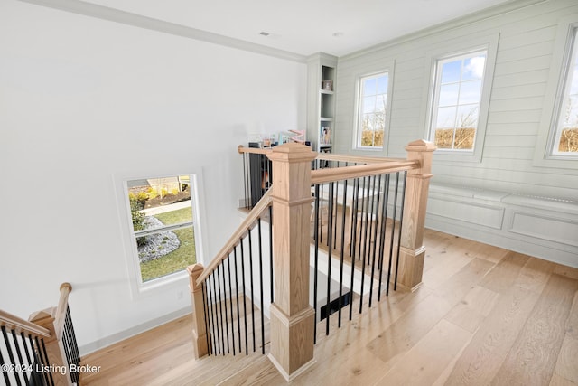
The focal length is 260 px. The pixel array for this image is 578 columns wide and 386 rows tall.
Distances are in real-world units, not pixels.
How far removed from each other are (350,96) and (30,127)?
4023 mm

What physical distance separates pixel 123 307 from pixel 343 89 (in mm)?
4506

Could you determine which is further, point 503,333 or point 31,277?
point 31,277

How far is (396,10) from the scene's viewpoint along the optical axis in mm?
2721

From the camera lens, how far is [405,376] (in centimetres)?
130

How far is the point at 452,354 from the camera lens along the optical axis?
4.67 feet

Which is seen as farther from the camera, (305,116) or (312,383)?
(305,116)

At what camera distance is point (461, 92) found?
3053mm

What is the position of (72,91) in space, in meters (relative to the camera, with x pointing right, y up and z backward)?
(-2.20, 1.03, -2.60)

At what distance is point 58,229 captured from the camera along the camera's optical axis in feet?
8.87

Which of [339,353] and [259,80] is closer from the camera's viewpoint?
[339,353]

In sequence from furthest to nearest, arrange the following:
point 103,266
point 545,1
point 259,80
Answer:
point 259,80
point 103,266
point 545,1

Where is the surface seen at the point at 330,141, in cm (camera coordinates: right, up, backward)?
(76, 93, -459)

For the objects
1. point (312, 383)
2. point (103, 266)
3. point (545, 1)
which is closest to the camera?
point (312, 383)

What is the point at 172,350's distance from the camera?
3.12m

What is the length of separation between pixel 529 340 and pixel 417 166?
1210 mm

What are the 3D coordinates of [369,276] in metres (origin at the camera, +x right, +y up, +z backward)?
(0.69, -0.71, -2.17)

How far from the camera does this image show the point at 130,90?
2889 mm

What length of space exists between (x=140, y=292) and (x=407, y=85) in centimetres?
449

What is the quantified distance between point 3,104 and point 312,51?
3662 millimetres

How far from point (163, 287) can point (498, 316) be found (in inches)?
143

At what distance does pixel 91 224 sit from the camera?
288cm

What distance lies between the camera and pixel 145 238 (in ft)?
11.5
